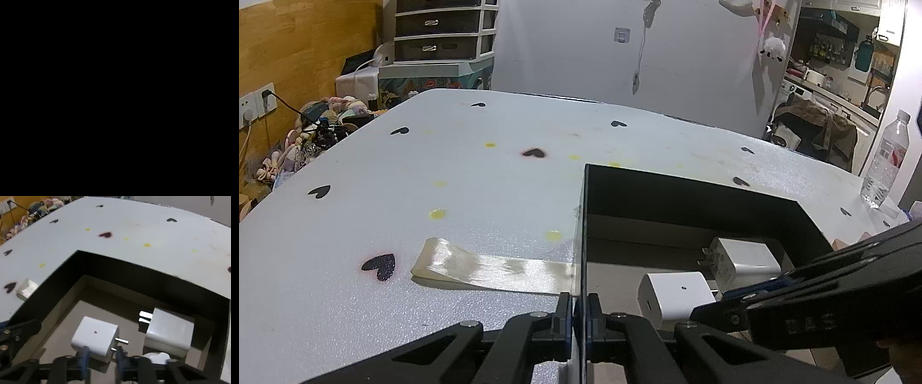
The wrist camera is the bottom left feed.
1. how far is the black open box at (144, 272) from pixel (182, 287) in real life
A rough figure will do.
I get 5 cm.
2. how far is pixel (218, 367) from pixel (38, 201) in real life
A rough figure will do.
I get 133 cm.
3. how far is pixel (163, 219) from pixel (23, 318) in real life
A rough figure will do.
I get 43 cm.
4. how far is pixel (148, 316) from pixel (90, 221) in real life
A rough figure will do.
I get 35 cm.
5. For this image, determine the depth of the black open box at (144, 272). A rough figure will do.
Approximately 19 cm.
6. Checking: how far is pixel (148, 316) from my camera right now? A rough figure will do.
About 19 cm from the camera.
